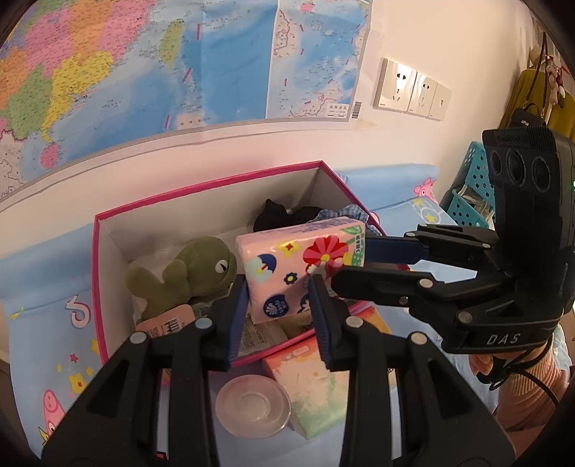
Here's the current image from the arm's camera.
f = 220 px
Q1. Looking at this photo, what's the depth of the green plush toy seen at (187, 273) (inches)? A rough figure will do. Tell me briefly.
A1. About 8 inches from the camera.

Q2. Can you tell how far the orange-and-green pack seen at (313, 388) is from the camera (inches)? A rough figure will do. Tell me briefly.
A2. Roughly 6 inches.

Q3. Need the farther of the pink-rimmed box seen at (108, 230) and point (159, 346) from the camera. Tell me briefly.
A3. The pink-rimmed box seen at (108, 230) is further.

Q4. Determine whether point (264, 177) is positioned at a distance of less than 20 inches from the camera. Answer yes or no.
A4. yes

